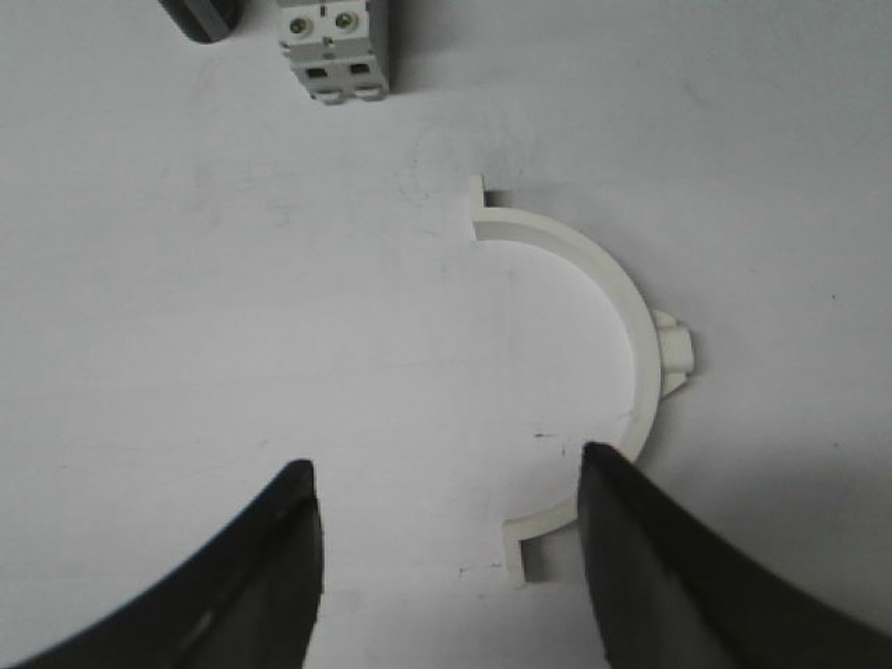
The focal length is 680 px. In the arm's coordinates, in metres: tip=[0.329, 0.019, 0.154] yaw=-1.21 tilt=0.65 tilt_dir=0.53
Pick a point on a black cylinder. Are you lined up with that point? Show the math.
Black cylinder: pixel (205, 21)
Spot straight below the gripper: (507, 510)
Error right in the image ~ -0.121 m
Error up in the image ~ 0.209 m
Image right, in the arm's axes = (cos(yaw), sin(yaw)) = (cos(-1.21), sin(-1.21)) = (0.353, -0.936)
Image up, in the arm's axes = (-sin(yaw), cos(yaw)) = (0.936, 0.353)
Move = error right * image right + error up * image up = -0.121 * (0.353, -0.936) + 0.209 * (0.936, 0.353) = (0.153, 0.187) m
Goal = tip + move = (0.329, 0.019) + (0.153, 0.187) = (0.482, 0.206) m
Distance to move = sqrt(0.153**2 + 0.187**2) = 0.242 m
Lined up (within 0.02 m)? 0.242 >= 0.02, so no
